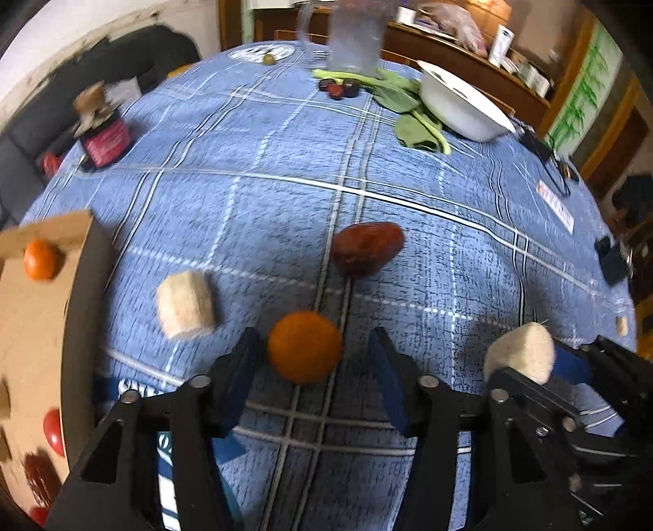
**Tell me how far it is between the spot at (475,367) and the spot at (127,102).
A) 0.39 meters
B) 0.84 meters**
B

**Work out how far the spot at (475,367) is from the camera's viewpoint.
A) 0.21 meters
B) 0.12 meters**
B

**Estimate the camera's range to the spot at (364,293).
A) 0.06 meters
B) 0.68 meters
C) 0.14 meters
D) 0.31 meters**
C

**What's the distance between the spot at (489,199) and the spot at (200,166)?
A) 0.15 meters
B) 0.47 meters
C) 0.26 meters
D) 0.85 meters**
C

